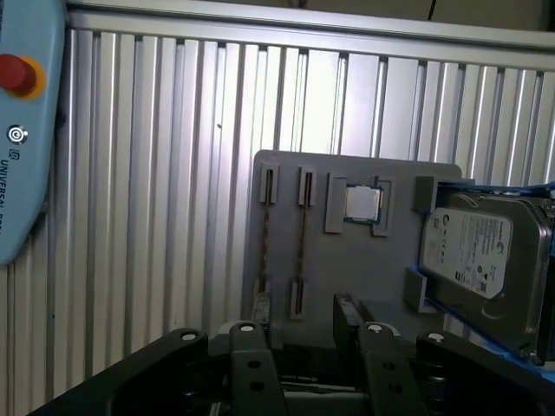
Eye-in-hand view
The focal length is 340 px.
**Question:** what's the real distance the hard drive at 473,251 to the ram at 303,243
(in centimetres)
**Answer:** 14.7

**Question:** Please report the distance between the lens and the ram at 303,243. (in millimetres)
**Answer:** 337

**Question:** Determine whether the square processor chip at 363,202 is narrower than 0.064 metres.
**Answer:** yep

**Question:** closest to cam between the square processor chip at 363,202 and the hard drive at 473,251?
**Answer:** hard drive

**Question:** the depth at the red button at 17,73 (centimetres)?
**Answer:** 27.9

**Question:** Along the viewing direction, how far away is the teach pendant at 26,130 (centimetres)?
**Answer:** 30.2

